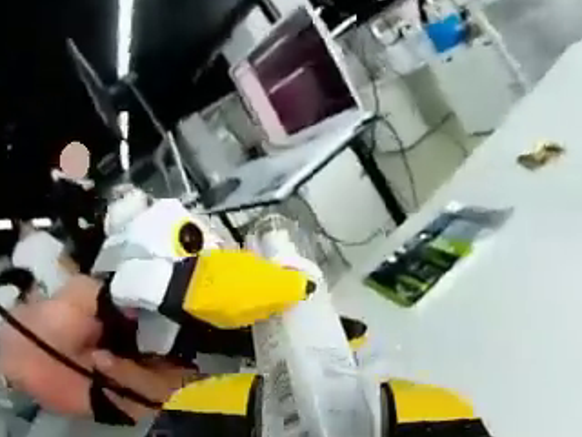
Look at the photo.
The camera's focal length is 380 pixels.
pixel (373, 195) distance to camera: 214.4 centimetres
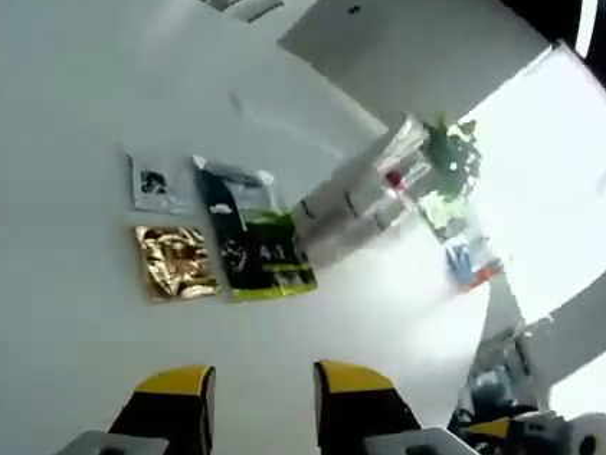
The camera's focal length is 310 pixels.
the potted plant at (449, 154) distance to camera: 104.3 centimetres
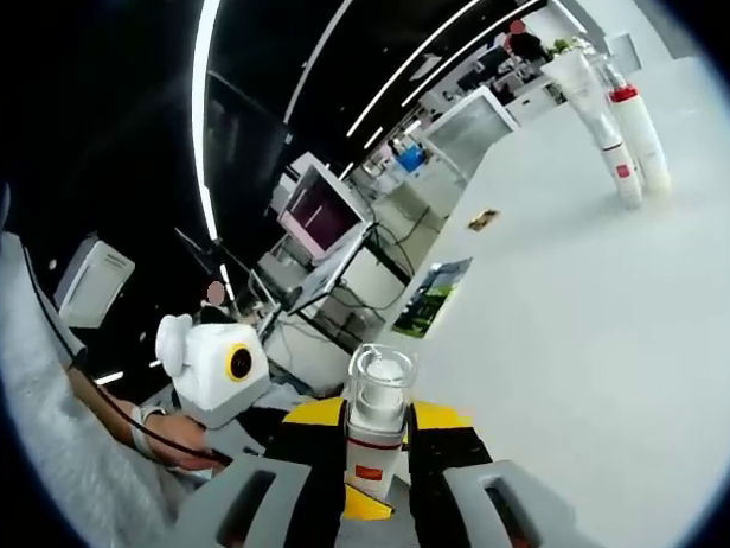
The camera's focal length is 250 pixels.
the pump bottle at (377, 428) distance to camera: 9.0 centimetres
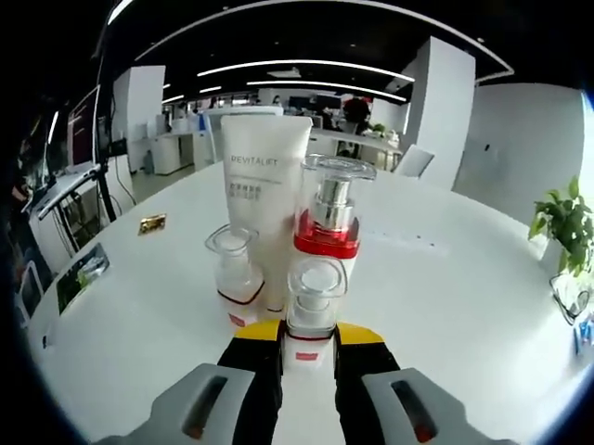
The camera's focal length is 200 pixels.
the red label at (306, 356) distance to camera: 10.6 centimetres
